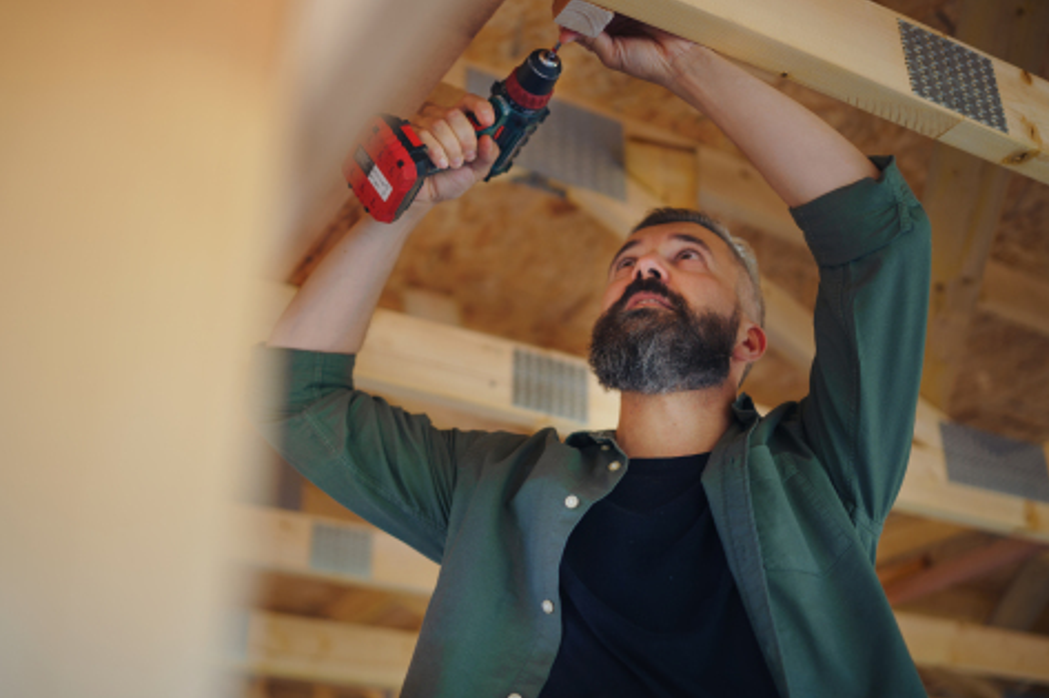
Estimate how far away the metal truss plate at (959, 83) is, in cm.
125.4
